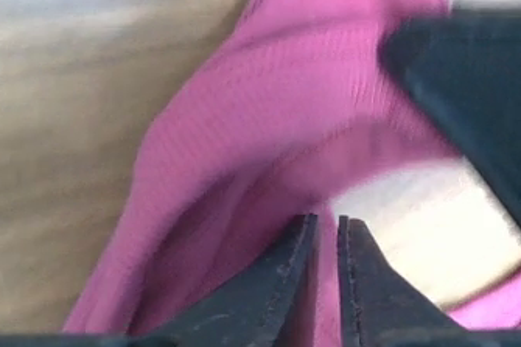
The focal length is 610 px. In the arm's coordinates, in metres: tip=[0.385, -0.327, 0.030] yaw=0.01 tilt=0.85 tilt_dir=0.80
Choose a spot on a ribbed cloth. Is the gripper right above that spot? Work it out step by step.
Ribbed cloth: pixel (290, 117)
Going straight down, the gripper lands at: (323, 225)
Gap right in the picture ≈ -0.016 m
Gap up in the picture ≈ 0.032 m
Picture right, in the arm's axes = (cos(yaw), sin(yaw)) = (cos(0.01), sin(0.01)) = (1.000, 0.010)
Picture up, in the arm's axes = (-sin(yaw), cos(yaw)) = (-0.010, 1.000)
Move = gap right × picture right + gap up × picture up = -0.016 × (1.000, 0.010) + 0.032 × (-0.010, 1.000) = (-0.016, 0.032) m
Goal = tip + move = (0.385, -0.327) + (-0.016, 0.032) = (0.369, -0.295) m
Distance to move = √((-0.016)² + 0.032²) = 0.036 m
Lined up (within 0.02 m)? 0.036 ≥ 0.02, so no
